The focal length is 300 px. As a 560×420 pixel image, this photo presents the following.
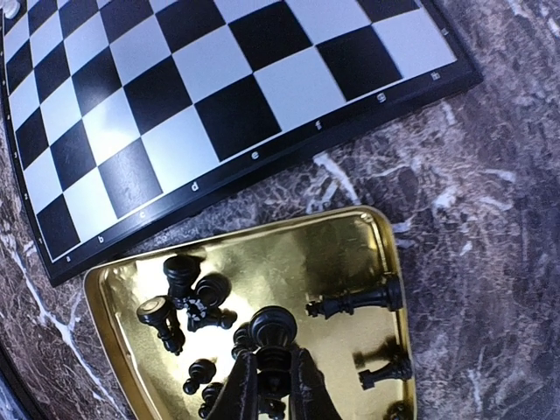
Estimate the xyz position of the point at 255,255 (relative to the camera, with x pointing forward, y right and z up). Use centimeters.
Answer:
(15.1, -0.8, -2.3)

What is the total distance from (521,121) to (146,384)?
0.29 metres

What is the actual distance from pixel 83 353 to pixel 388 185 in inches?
9.13

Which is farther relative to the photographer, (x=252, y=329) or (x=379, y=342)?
(x=379, y=342)

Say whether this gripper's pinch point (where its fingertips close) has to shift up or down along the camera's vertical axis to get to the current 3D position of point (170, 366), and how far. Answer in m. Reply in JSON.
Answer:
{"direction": "down", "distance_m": 0.045}

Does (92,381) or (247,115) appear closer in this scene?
(247,115)

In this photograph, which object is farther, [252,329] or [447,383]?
[447,383]

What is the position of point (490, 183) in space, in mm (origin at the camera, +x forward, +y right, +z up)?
(135, 120, 15)

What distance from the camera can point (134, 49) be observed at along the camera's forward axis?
134 mm

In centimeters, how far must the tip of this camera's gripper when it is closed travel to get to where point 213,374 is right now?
8.6

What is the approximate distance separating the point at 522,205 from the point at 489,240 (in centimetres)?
3.2

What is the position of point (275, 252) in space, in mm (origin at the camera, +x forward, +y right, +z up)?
(150, 2, -21)

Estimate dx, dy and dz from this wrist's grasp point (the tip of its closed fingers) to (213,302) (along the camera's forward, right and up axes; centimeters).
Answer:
(5.5, -3.1, 0.5)

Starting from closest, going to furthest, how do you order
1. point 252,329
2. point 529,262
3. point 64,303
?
point 252,329 → point 529,262 → point 64,303

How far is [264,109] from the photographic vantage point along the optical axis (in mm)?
129

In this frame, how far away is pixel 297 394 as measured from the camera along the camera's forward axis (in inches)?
2.56

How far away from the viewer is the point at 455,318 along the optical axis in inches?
5.62

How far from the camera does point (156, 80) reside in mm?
133

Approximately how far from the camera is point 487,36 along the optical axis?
12.6 cm

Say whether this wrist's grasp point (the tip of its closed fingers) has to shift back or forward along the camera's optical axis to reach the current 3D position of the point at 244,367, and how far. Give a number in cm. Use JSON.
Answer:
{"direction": "back", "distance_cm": 1.8}

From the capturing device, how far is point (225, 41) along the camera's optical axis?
0.13m

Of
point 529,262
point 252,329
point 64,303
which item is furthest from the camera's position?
point 64,303

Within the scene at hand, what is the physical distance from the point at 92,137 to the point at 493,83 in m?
0.23

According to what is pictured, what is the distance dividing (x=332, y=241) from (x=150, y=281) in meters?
0.10

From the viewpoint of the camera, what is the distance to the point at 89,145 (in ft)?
0.46

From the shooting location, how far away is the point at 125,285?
6.35 inches

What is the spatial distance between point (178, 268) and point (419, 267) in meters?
0.12
